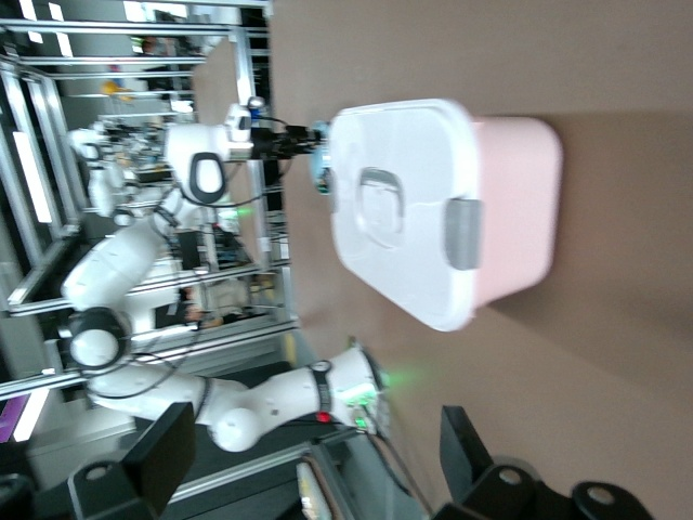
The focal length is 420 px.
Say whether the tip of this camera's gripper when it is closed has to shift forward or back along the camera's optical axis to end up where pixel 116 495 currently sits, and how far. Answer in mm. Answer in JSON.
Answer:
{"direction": "back", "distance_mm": 65}

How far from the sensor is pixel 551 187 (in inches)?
16.91

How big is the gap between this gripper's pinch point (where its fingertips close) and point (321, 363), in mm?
905

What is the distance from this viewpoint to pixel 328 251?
118.2 centimetres

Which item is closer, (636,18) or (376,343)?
(636,18)

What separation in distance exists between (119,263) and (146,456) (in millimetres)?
900

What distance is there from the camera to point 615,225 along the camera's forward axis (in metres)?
0.403

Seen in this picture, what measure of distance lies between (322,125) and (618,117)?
75.6 centimetres

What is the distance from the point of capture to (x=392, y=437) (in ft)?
3.242

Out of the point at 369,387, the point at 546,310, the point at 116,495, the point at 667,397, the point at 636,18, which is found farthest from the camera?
the point at 369,387

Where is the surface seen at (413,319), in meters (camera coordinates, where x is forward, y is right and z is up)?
(0.801, 0.122, -0.109)

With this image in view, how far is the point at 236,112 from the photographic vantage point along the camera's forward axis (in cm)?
77.3

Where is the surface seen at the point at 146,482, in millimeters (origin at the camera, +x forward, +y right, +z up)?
(115, -56, -61)

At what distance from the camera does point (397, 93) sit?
715mm

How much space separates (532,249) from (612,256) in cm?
7.4

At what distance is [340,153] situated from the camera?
1.936 ft

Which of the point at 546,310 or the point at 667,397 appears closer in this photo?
the point at 667,397

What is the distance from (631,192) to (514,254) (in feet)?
0.381

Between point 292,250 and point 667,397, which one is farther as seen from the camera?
point 292,250

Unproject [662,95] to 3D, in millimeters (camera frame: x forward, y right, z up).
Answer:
(346, 261, 138)

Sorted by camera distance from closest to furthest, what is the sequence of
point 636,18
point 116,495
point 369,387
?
point 116,495
point 636,18
point 369,387

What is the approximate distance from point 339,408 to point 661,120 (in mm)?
861

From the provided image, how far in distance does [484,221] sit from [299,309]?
1278 mm

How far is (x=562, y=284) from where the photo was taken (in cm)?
47.0

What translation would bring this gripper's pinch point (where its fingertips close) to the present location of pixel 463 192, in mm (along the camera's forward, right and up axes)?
(204, 111, 121)

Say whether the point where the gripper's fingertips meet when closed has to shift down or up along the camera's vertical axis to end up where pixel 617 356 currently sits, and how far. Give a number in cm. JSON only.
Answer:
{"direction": "down", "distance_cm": 3.7}

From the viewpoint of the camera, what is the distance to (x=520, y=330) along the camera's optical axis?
1.785 feet
